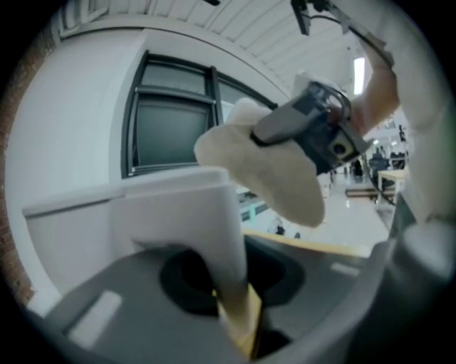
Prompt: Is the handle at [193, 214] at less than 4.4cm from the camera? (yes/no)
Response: No

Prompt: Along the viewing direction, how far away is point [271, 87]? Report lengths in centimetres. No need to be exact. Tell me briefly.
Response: The depth of point [271, 87] is 164cm.

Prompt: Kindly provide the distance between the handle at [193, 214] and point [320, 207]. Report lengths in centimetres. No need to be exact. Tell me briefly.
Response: The Euclidean distance from the handle at [193, 214] to point [320, 207] measures 12cm.

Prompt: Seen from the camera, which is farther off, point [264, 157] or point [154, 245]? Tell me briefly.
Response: As for point [264, 157] and point [154, 245], the farther away is point [264, 157].

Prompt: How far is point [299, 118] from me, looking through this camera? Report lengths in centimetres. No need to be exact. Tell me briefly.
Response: Measured from the camera, point [299, 118] is 8cm away.

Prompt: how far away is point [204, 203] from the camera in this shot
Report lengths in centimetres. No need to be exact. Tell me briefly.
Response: From where the picture was taken, point [204, 203] is about 6cm away.

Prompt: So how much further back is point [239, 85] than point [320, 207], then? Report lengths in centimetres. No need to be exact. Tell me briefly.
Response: In this image, point [239, 85] is behind point [320, 207] by roughly 140cm.

